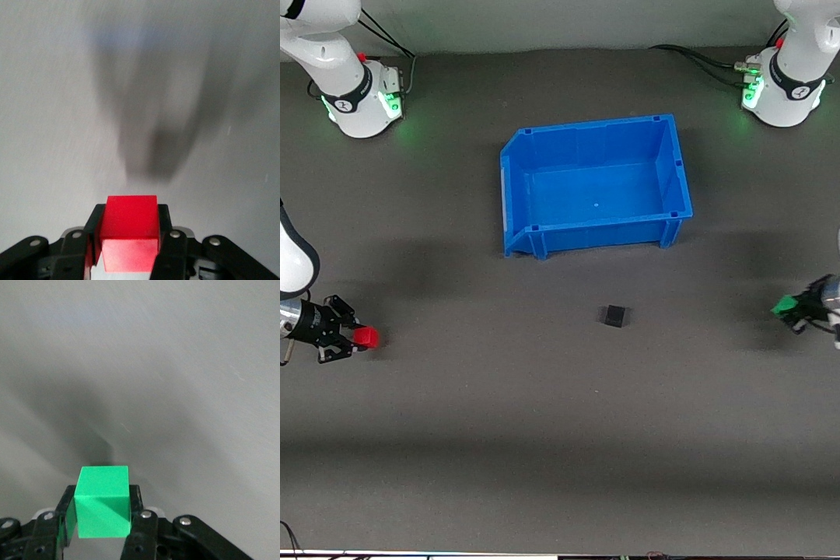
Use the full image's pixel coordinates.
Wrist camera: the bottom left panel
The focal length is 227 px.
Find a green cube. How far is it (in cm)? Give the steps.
Location: (102, 500)
Endpoints: (101, 466), (103, 537)
Apparent span = sqrt((103 - 101)^2 + (537 - 466)^2) = 71 px
Real span ≈ 4.7 cm
Distance from the camera = focal length * real span / apparent span = 227 * 4.7 / 71 = 15.0 cm
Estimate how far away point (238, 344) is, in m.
0.150
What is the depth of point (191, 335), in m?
0.149
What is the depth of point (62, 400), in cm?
17.2
